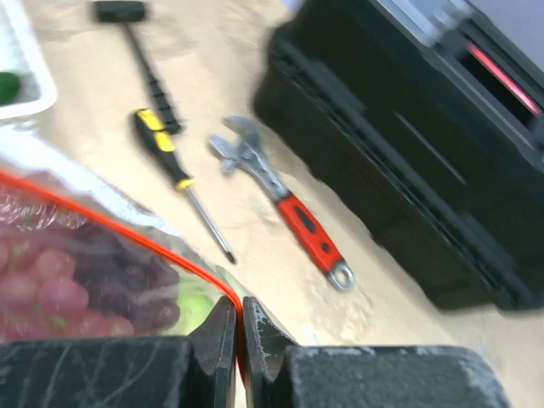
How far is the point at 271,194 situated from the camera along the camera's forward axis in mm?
447

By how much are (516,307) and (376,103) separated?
252mm

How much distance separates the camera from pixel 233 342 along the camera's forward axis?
8.9 centimetres

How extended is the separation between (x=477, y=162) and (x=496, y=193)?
1.36 inches

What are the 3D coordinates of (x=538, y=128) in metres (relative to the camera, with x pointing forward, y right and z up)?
(0.363, 0.250, 0.071)

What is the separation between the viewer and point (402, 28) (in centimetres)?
34.0

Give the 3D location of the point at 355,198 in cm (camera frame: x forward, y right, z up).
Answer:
(47.7, 10.5, 0.7)

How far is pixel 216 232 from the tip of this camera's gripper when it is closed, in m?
0.260

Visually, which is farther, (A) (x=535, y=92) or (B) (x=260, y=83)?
(B) (x=260, y=83)

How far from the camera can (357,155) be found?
1.322 feet

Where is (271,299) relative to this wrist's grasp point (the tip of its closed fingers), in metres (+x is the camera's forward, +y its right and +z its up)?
(0.253, 0.012, -0.065)

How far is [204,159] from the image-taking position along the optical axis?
1.439ft

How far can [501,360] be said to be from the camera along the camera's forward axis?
0.497m

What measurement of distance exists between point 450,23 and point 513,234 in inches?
8.58

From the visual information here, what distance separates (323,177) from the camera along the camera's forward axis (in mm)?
487

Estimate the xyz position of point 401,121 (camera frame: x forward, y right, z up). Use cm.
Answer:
(37.2, 12.7, 8.1)

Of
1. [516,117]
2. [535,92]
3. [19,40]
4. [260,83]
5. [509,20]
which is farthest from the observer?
[509,20]

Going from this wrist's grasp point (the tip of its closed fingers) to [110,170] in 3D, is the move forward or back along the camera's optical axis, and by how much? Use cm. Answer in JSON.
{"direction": "forward", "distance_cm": 23.6}

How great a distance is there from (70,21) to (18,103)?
150mm

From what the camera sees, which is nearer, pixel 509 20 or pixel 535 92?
pixel 535 92

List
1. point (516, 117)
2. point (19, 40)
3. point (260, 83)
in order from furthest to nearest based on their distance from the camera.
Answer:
point (260, 83)
point (516, 117)
point (19, 40)

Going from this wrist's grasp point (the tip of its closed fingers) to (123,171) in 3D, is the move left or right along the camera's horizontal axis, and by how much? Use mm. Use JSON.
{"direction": "left", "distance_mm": 148}

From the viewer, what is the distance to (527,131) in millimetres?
352

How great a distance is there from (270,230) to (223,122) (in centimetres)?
15.3

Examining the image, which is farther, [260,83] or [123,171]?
[260,83]

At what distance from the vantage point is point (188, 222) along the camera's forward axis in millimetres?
395

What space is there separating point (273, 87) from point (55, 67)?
254 millimetres
